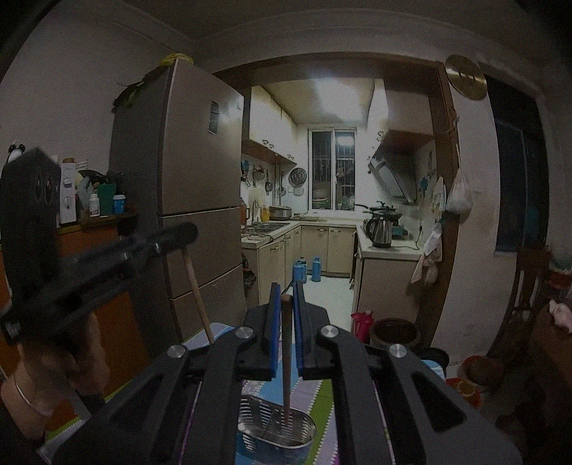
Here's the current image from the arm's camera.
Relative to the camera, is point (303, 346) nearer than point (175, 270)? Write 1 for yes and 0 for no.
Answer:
1
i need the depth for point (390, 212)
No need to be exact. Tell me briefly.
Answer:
In this image, the depth of point (390, 212) is roughly 189 centimeters.
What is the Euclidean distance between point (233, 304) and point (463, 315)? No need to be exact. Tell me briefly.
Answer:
Measured point to point, point (233, 304) and point (463, 315) are 154 centimeters apart.
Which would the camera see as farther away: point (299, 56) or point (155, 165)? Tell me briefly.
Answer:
Of the two, point (299, 56) and point (155, 165), the farther is point (299, 56).
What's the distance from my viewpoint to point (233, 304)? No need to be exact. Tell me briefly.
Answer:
The z-distance from the camera to point (233, 304) is 126 centimeters.
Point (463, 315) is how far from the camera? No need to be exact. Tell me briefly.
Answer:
From the lens, point (463, 315) is about 107 centimeters away.
